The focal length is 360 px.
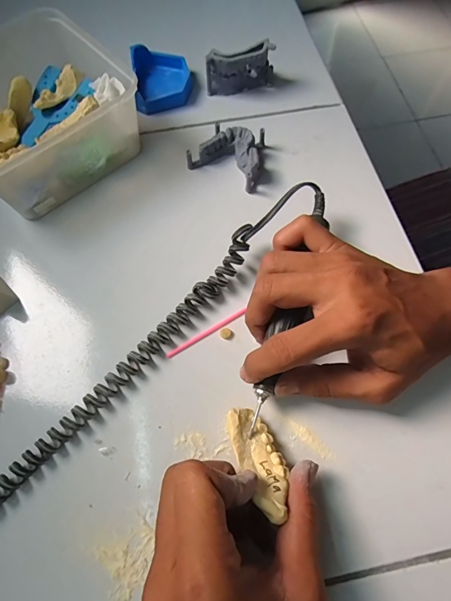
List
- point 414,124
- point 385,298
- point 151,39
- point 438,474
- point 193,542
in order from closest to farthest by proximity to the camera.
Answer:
point 193,542 → point 385,298 → point 438,474 → point 151,39 → point 414,124

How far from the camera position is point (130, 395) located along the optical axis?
0.27m

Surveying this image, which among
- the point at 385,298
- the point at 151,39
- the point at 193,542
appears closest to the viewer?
the point at 193,542

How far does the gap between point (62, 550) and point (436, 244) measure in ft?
4.26

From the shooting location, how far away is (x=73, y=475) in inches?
9.79

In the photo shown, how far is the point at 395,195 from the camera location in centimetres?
123.6

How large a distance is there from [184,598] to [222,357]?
15.3cm

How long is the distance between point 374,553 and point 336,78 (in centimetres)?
181.2

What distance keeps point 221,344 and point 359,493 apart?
0.460 ft

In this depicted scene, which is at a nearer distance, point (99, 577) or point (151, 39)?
point (99, 577)

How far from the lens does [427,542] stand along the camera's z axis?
22.9cm

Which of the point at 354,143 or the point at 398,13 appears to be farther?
the point at 398,13

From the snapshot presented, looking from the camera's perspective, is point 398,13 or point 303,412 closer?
point 303,412

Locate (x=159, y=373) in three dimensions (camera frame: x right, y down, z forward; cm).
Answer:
(-5.1, 5.6, 27.7)

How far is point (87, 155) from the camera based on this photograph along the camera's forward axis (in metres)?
0.32

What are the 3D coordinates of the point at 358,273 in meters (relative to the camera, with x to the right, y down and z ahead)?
(0.083, -0.017, 0.223)

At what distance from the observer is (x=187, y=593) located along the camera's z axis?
15.6 centimetres

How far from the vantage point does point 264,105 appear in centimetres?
38.9

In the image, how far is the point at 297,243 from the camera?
263 millimetres

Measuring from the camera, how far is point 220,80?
0.38 meters

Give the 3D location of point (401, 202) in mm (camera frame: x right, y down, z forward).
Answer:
(603, -337, 1232)

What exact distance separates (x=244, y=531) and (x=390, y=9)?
200.8 centimetres

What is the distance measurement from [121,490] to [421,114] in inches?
64.97
